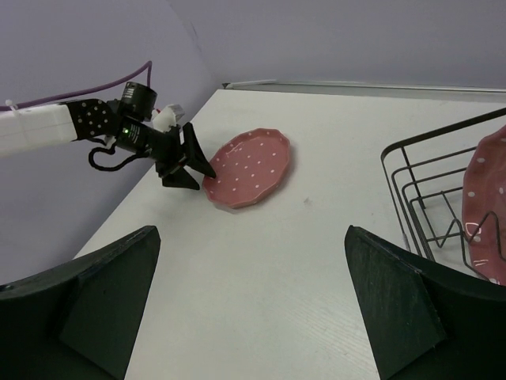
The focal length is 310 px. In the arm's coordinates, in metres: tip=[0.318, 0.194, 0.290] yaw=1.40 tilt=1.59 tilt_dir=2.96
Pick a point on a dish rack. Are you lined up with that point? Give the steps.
Dish rack: at (425, 182)
Going straight down, the gripper lands at: (368, 365)
Error right in the image ≈ 0.133 m
Error up in the image ≈ 0.220 m
Image right, in the arm's axes = (cos(yaw), sin(yaw)) = (cos(1.40), sin(1.40)) = (0.170, 0.985)
Image up, in the arm's axes = (-sin(yaw), cos(yaw)) = (-0.985, 0.170)
Move = error right * image right + error up * image up = 0.133 * (0.170, 0.985) + 0.220 * (-0.985, 0.170) = (-0.194, 0.168) m
New position = tip + move = (0.318, 0.194) + (-0.194, 0.168) = (0.124, 0.362) m
Length of the move = sqrt((-0.194)^2 + 0.168^2) = 0.257 m
Lined up (within 0.02 m)? 0.257 >= 0.02, so no
